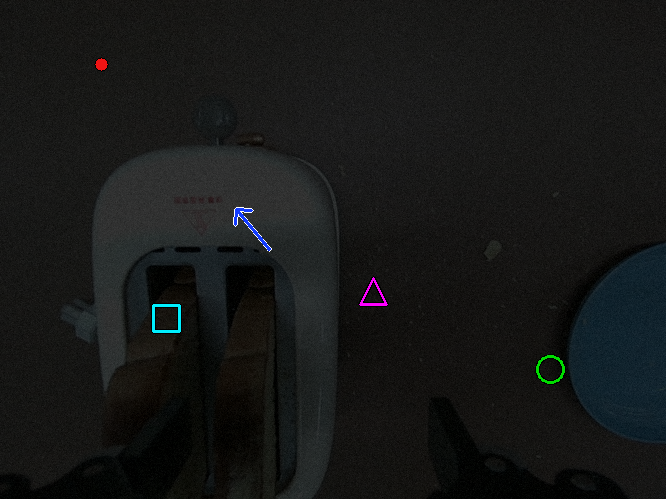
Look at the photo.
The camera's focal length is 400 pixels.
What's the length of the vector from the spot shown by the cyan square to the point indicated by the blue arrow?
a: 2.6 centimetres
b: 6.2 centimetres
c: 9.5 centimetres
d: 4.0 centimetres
b
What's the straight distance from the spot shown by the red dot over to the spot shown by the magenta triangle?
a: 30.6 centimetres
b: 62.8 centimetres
a
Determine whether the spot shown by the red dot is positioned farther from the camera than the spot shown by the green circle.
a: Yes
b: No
b
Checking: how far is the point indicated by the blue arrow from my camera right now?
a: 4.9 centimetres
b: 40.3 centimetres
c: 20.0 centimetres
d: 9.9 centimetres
c
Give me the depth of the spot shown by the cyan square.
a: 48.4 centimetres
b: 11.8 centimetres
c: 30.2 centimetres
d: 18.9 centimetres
d
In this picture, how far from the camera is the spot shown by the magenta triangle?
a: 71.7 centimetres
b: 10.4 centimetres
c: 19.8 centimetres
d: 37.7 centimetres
d
